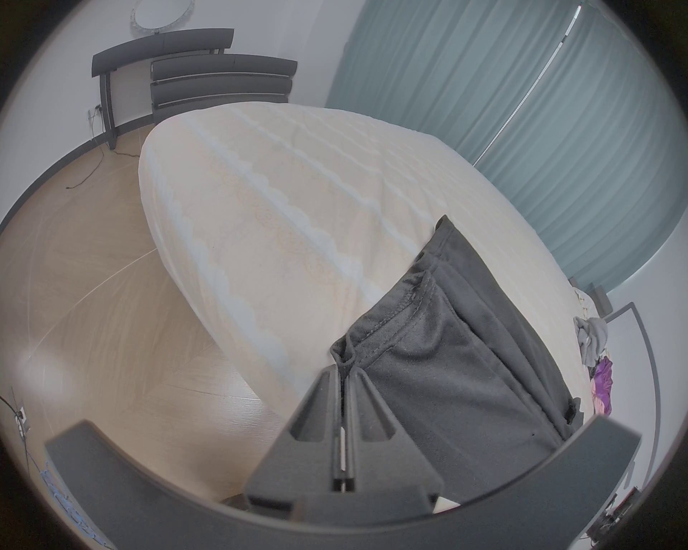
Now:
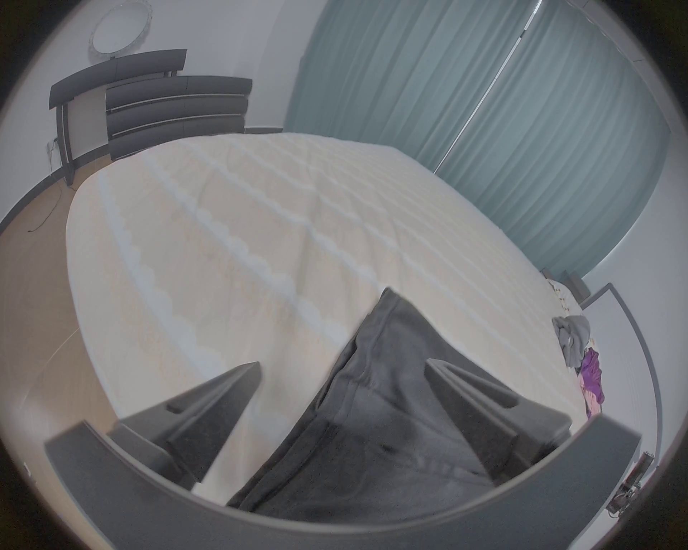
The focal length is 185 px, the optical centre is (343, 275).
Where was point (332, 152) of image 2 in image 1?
[385, 131]
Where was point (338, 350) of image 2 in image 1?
[412, 256]
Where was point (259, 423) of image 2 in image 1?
[360, 287]
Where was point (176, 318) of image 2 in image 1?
[291, 207]
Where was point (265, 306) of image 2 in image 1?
[360, 214]
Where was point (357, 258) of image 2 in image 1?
[418, 205]
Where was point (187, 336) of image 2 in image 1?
[302, 219]
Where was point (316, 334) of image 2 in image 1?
[396, 241]
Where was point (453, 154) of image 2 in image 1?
[493, 150]
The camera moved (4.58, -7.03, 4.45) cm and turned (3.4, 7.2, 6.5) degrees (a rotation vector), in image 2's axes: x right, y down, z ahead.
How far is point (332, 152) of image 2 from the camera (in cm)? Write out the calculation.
Match in image 1: (385, 131)
Lens distortion: too large to triangulate
Depth ≈ 43.9 cm
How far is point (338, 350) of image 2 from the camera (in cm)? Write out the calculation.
Match in image 1: (412, 256)
Lens distortion: small
Corrected for the turn = (412, 256) rotated by (-3.4, -7.2, -6.5) degrees = (384, 261)
Shift in y = 261 - 350 = -89 px
Pixels from centre = 261 - 275 = -14 px
Depth = (focal length × move down - pixels from centre × move ahead) / shift = (185 × (-7.03) - (-14) × 4.45) / (-89) = (-1300.55 - (-62.3)) / (-89) = -1238.25 / (-89) = 13.9 cm
